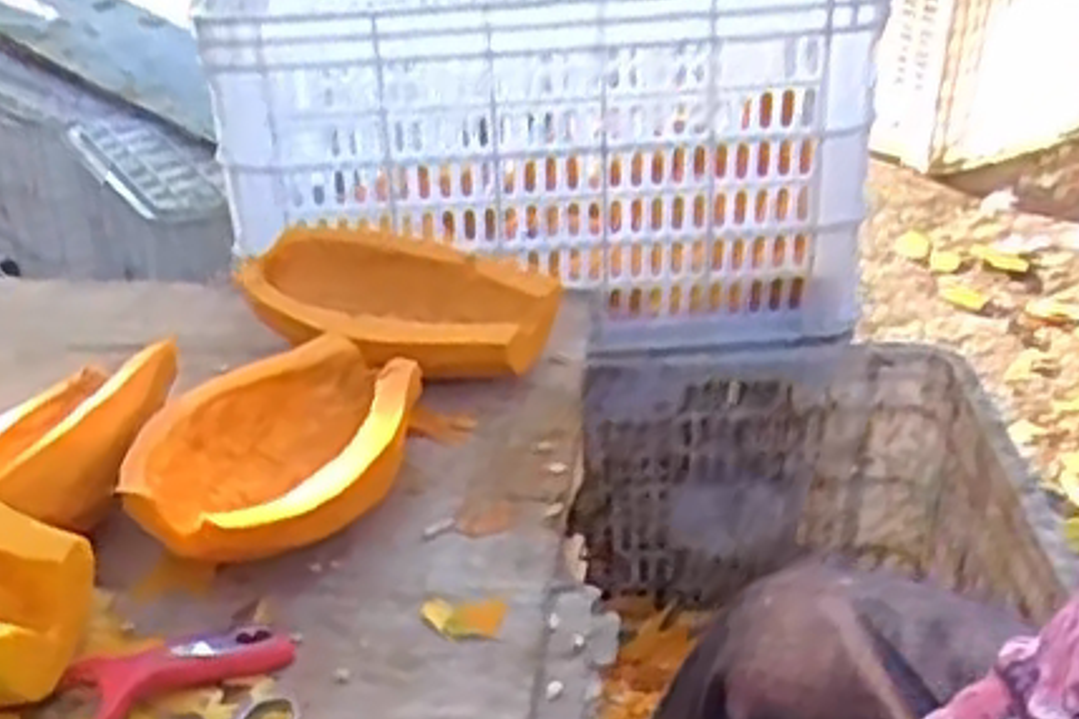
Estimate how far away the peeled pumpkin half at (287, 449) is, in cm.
80.6
